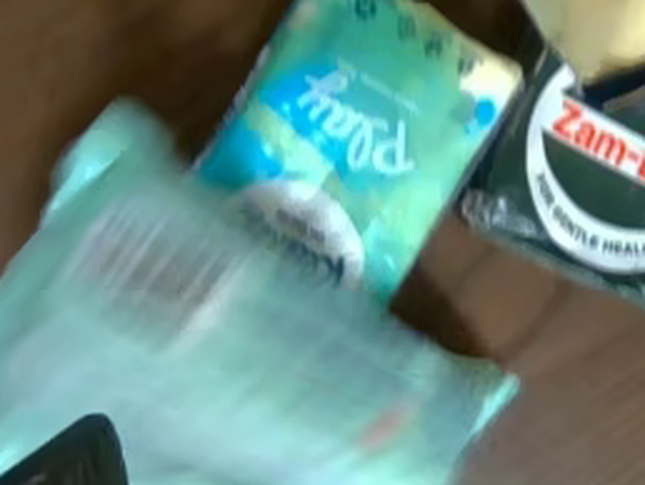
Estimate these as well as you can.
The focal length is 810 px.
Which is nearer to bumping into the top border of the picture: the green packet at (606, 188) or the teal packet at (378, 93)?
The teal packet

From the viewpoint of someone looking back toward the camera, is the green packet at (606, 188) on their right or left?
Left

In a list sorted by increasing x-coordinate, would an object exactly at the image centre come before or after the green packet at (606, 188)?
Before

